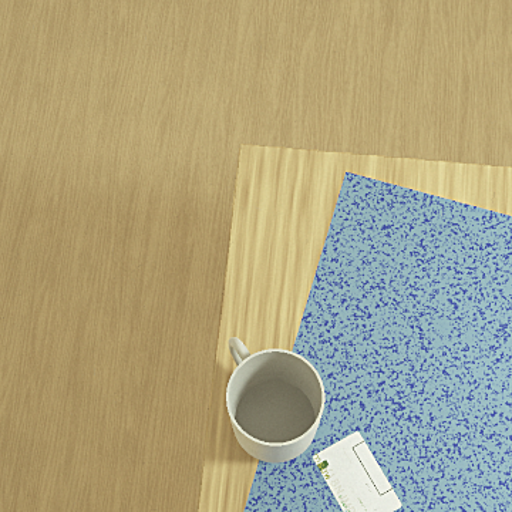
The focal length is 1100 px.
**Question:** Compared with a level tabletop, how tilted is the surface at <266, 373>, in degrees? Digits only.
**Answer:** 88

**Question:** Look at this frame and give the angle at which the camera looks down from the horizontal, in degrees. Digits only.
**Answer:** 70

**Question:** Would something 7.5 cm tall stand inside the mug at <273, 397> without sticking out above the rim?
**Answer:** Yes

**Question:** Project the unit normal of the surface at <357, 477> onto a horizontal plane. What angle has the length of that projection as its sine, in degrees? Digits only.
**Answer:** 0

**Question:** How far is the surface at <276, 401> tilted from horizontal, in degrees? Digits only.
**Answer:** 0

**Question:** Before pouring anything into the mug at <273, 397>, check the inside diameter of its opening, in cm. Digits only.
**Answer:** 8.7

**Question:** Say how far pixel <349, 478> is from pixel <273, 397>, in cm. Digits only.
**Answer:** 11.1

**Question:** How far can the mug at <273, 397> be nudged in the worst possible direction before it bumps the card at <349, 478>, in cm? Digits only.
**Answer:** 1.0

